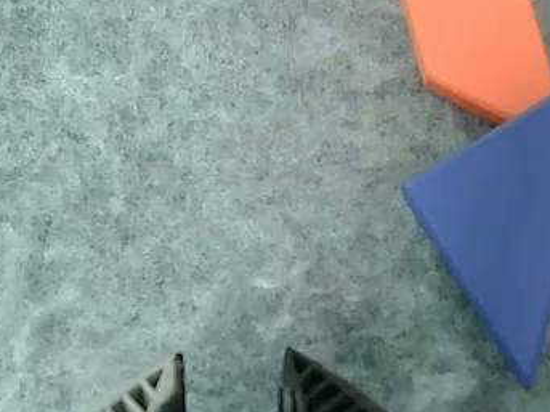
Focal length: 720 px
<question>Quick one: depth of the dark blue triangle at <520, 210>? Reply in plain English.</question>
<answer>The camera is 5.7 in from the dark blue triangle at <520, 210>.</answer>
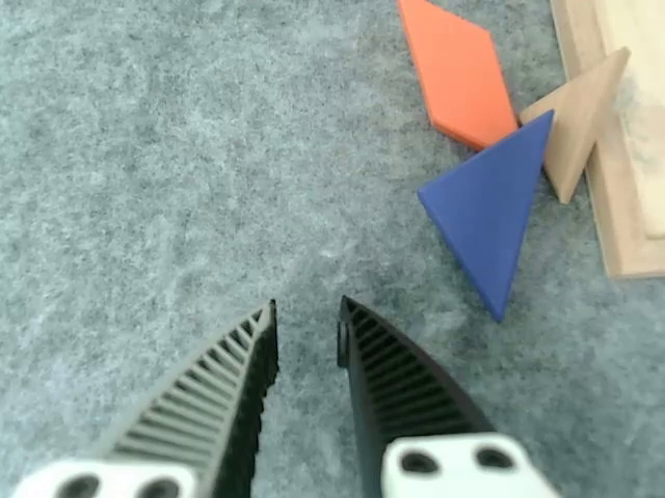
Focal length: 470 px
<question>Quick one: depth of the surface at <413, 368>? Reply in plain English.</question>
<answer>The camera is 3.9 in from the surface at <413, 368>.</answer>
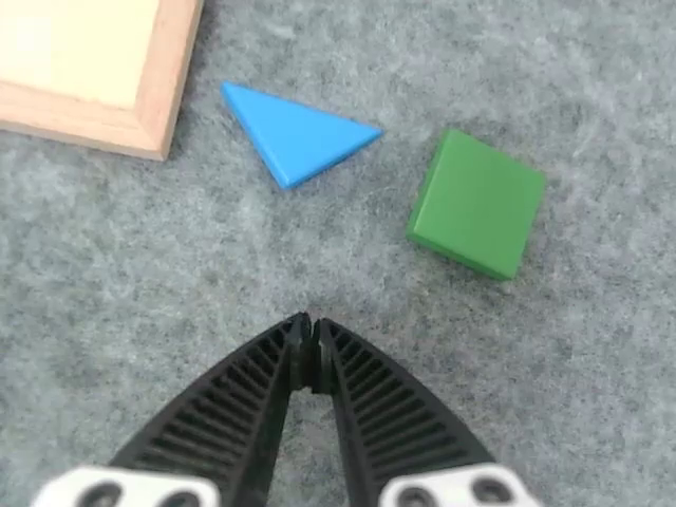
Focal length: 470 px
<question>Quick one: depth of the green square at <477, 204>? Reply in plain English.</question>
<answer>The camera is 5.7 in from the green square at <477, 204>.</answer>
